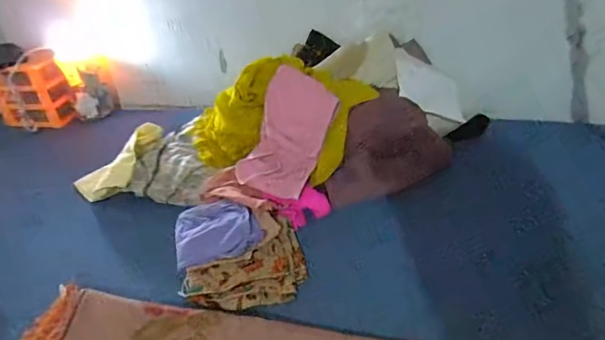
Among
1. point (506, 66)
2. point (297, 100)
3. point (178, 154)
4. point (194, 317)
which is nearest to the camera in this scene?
point (194, 317)

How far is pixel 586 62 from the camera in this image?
0.843 metres

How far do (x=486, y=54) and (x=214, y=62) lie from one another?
26.07 inches

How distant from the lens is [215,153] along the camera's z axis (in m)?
0.780

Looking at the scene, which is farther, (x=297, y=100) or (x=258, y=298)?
(x=297, y=100)

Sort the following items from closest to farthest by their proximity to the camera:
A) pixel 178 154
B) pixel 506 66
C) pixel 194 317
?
pixel 194 317 → pixel 178 154 → pixel 506 66

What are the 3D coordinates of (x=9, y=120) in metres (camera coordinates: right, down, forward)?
(-0.747, -0.127, 1.089)

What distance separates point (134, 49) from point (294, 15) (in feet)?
1.390

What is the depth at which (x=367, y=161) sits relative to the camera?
745 mm

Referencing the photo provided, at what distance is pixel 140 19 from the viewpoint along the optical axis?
1.030 m

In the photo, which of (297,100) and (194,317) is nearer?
(194,317)

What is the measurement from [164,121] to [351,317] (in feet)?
2.666

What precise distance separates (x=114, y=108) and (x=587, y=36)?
1092 millimetres

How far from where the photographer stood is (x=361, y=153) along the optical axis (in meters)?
0.745

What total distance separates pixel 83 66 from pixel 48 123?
0.169m

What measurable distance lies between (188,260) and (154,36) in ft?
2.146

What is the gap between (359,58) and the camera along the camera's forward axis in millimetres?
801

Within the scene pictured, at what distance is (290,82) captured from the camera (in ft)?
2.402

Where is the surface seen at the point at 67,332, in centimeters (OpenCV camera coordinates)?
(-31.9, 22.0, 57.8)

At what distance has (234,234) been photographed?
0.623 m

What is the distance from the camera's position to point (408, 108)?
0.737m

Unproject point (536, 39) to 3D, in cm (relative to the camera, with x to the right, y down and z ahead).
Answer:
(50.3, -28.0, 91.8)
